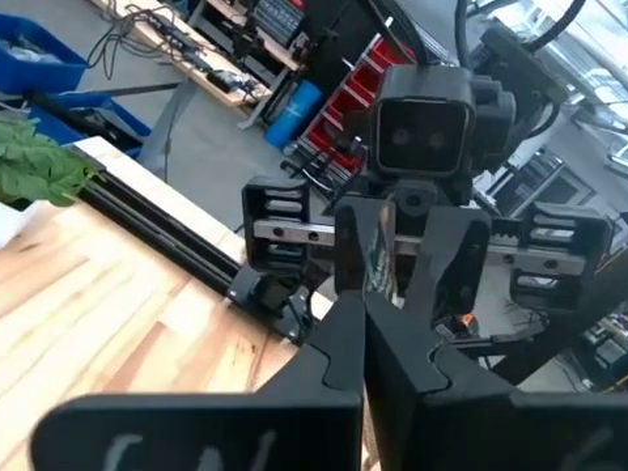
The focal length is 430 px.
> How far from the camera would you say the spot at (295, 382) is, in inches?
It's roughly 2.4in from the lens.
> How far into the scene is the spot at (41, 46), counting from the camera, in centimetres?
Around 250.4cm.
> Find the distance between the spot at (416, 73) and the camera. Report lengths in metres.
Close to 0.204m.
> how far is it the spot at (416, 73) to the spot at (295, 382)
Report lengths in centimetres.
It comes to 18.2cm.
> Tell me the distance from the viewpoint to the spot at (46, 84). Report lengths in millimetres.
I'd estimate 2284mm.
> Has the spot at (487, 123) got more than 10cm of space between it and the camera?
Yes.
